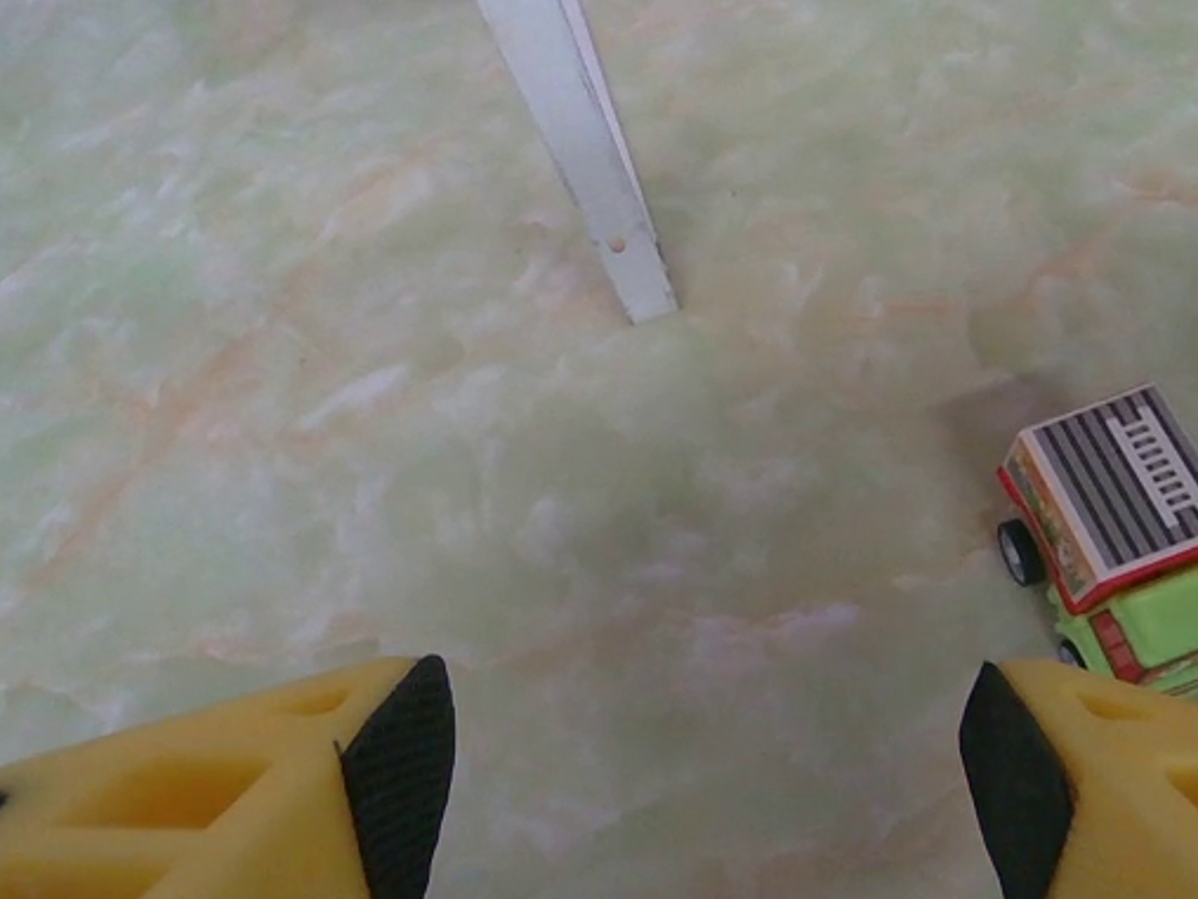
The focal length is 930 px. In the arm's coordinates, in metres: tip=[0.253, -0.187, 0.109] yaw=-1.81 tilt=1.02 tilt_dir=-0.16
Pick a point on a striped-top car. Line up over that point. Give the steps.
Striped-top car: pixel (1121, 525)
Going straight down, the gripper lands at: (776, 749)
Offset right in the image ~ 0.061 m
Offset up in the image ~ 0.030 m
Image right, in the arm's axes = (cos(yaw), sin(yaw)) = (cos(-1.81), sin(-1.81)) = (-0.237, -0.972)
Image up, in the arm's axes = (-sin(yaw), cos(yaw)) = (0.972, -0.237)
Move = offset right * image right + offset up * image up = 0.061 * (-0.237, -0.972) + 0.030 * (0.972, -0.237) = (0.015, -0.066) m
Target = tip + move = (0.253, -0.187) + (0.015, -0.066) = (0.268, -0.253) m
Distance to move = sqrt(0.015**2 + (-0.066)**2) = 0.068 m
Lined up to begin with (within 0.02 m)? 0.068 >= 0.02, so no
